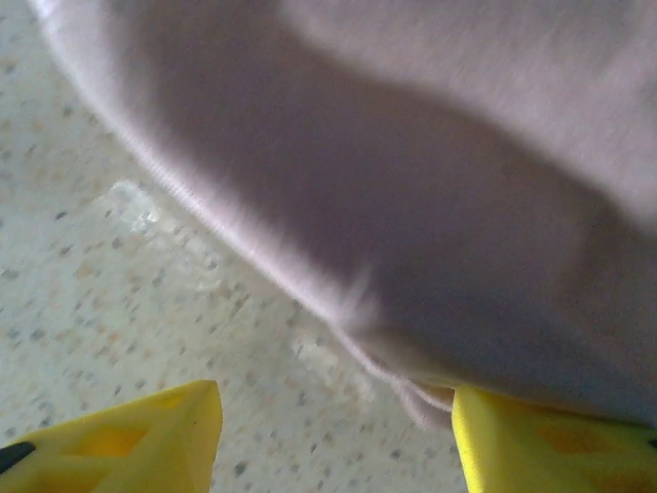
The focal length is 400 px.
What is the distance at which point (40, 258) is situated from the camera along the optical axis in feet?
0.36

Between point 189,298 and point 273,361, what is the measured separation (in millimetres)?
29

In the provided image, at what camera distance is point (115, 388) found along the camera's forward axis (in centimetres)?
12.0

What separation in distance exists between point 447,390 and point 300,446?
1.88 inches

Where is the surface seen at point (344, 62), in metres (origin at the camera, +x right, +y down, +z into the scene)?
(0.003, -0.045, 0.095)

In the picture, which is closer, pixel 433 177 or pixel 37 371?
pixel 433 177

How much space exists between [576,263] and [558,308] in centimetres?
1.2

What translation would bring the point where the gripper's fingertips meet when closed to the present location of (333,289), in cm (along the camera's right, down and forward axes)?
(-0.1, -2.6, 0.1)

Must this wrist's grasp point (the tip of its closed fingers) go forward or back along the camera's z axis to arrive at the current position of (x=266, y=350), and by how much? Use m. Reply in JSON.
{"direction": "forward", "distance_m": 0.021}

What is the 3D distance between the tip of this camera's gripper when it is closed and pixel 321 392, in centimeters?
2.4

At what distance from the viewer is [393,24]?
3.60 inches

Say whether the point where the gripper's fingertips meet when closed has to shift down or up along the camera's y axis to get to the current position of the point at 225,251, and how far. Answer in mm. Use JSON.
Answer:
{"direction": "up", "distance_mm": 34}

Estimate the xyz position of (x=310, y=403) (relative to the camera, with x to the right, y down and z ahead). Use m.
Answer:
(-0.006, 0.044, 0.117)

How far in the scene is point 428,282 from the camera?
9.3 cm

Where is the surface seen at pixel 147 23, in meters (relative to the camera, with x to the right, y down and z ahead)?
(-0.042, -0.052, 0.091)

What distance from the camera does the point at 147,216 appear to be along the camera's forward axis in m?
0.11

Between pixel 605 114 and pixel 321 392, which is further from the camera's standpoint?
pixel 321 392

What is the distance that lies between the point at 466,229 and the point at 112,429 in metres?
0.08

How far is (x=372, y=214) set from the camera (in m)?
0.10

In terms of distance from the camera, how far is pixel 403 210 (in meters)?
0.10

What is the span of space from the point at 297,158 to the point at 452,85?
40mm

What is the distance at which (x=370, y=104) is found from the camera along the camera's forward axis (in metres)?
0.10

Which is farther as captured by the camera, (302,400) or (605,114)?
(302,400)

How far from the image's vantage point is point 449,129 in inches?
3.79

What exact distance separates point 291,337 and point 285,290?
14mm
